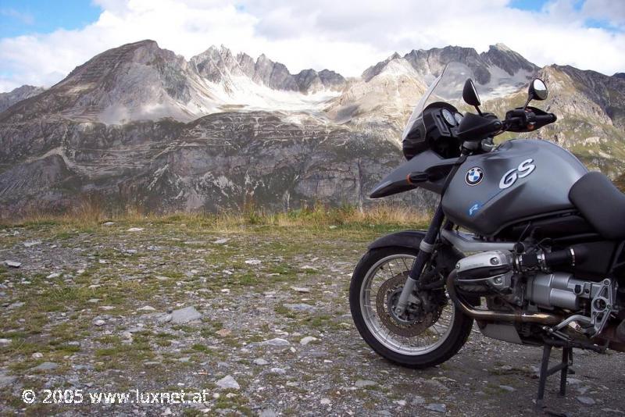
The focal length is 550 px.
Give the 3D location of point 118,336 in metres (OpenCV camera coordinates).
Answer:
(-1.66, 1.09, 4.67)

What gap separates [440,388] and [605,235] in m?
1.57

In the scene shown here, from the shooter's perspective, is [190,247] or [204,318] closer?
[204,318]

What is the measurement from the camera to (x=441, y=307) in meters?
4.34

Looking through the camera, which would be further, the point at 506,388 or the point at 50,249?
the point at 50,249

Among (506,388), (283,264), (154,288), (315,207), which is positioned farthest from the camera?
(315,207)

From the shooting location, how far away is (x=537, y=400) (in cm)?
362

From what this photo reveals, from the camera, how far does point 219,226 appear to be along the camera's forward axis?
11938 mm

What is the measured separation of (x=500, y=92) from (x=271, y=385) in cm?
434

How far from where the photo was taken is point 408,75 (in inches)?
362

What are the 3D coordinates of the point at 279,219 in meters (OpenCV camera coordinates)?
(-0.78, 0.25, 12.89)

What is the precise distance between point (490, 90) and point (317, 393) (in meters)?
3.00

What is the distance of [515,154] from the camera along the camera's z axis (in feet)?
12.4

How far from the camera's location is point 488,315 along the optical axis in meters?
3.80

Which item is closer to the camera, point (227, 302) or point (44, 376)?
point (44, 376)

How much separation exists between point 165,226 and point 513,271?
945 cm

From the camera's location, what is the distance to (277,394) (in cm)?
367

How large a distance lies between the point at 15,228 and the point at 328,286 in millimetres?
8516

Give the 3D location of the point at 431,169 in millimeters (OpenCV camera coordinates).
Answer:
(911, -302, 4180)

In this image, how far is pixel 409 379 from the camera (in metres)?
4.14

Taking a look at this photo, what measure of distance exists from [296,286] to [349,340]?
6.17 feet

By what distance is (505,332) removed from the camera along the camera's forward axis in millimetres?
3789

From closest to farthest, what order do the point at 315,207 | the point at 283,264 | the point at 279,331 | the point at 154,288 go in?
the point at 279,331, the point at 154,288, the point at 283,264, the point at 315,207
